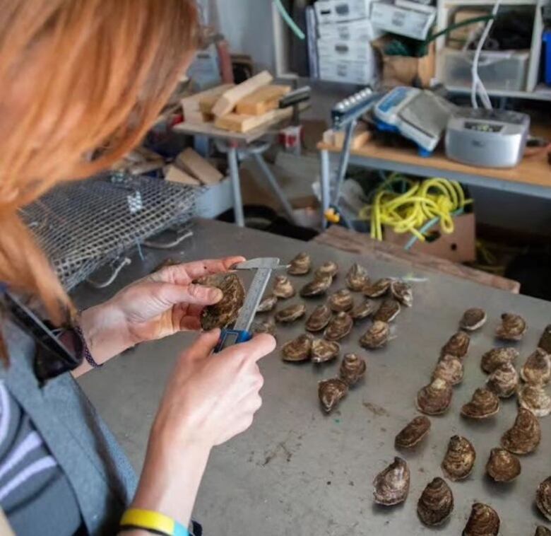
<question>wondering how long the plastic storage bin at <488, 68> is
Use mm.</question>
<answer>331 mm</answer>
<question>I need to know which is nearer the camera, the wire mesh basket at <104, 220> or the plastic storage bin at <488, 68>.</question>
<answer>The wire mesh basket</answer>
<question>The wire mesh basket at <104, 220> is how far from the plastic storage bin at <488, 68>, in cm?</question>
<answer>167.3 cm</answer>
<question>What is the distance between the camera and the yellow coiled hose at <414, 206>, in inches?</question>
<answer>143.5 in</answer>
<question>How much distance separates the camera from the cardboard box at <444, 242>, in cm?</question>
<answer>379.2 cm</answer>
